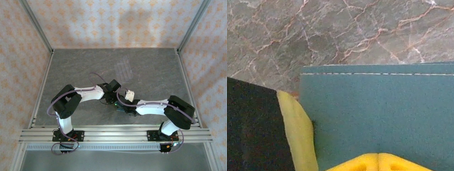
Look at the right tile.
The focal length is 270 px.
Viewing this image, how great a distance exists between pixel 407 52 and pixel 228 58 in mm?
98

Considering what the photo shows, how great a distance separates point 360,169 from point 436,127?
0.095 ft

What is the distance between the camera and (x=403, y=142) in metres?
0.094

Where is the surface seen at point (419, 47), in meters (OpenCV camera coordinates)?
(0.034, -0.017, 0.112)

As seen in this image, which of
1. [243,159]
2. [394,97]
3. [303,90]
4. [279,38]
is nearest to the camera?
[243,159]

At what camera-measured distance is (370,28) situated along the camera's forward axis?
0.122 m

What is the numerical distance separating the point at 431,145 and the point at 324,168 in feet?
0.142

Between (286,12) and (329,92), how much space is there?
5.7 centimetres

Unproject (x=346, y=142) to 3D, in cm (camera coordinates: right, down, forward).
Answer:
(0.2, 2.2, 10.5)

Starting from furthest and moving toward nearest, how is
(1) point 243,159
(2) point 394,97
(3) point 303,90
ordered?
(3) point 303,90, (2) point 394,97, (1) point 243,159

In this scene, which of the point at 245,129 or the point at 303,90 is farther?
the point at 303,90

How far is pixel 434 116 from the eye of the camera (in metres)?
0.089

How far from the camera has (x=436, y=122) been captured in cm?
8.8

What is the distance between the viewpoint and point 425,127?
0.296 ft

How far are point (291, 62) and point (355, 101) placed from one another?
0.159ft

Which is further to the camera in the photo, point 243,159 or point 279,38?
point 279,38

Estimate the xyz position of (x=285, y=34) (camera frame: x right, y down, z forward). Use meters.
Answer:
(-0.028, -0.026, 0.141)

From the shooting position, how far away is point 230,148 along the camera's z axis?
0.232 feet

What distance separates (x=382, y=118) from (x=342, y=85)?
0.021 m

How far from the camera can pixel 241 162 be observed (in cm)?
7.2

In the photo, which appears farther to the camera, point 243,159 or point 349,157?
point 349,157

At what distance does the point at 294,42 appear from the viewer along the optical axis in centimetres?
13.8

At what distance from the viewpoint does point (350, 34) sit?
0.126 metres
